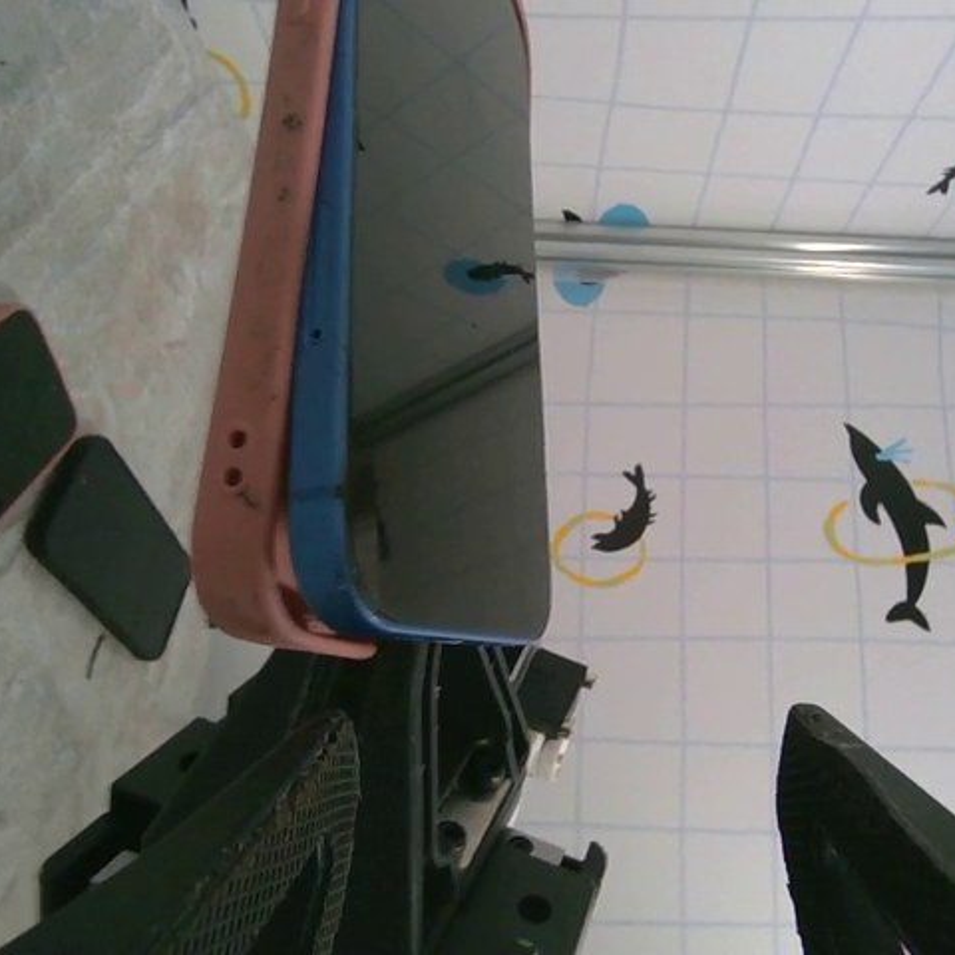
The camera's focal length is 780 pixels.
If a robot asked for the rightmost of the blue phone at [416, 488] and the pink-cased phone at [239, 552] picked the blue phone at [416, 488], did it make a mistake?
No.
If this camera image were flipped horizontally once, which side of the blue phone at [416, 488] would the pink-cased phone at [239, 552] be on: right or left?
Right.
